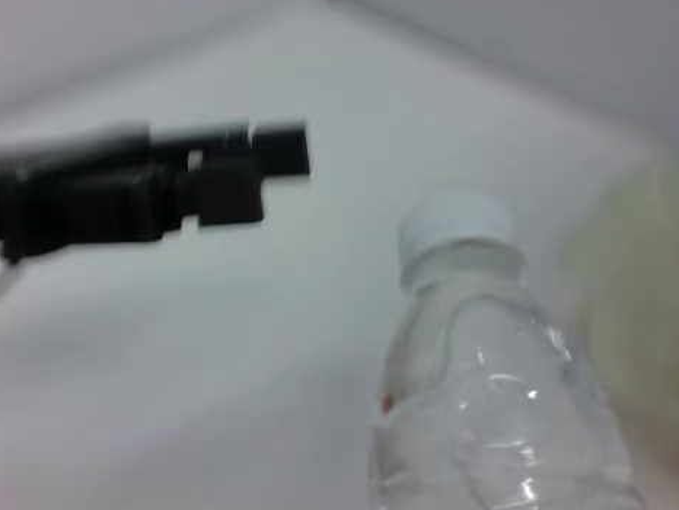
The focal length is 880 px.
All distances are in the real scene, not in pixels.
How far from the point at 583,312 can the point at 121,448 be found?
216 mm

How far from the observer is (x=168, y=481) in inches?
15.42

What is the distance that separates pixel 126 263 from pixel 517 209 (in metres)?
0.230

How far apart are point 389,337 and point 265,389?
68 mm

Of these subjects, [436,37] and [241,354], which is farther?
[436,37]

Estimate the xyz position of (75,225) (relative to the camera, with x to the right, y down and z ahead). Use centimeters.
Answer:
(-9.0, -1.0, 29.6)

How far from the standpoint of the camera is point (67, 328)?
474mm

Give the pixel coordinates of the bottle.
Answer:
(494,379)

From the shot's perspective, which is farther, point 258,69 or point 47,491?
point 258,69

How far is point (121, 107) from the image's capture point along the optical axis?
65.9 centimetres

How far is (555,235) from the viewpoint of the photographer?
0.495m

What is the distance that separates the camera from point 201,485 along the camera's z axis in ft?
1.273

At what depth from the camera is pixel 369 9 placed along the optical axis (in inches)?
29.39

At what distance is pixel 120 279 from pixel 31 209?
0.695ft

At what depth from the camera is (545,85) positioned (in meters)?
0.619

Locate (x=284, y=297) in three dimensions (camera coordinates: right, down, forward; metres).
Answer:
(-0.029, 0.023, 0.476)

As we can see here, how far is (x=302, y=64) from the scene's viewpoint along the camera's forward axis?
2.235 ft

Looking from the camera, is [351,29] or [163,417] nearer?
[163,417]
